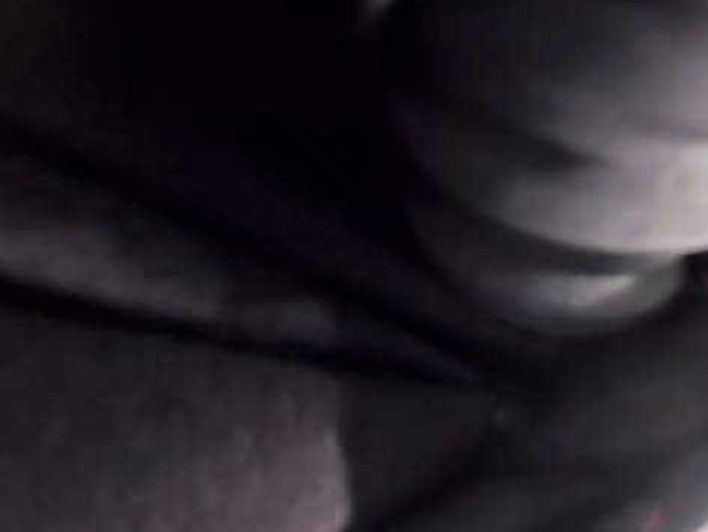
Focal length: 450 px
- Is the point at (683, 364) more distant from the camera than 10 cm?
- Nope.
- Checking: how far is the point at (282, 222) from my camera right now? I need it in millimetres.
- Roughly 64 mm.
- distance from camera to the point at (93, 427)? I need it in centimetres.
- Roughly 5.1 cm.
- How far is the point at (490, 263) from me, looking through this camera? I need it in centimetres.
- Roughly 6.5 cm.
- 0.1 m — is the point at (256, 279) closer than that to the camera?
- Yep.
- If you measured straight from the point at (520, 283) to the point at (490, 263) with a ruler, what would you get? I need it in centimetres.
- Roughly 0.6 cm.
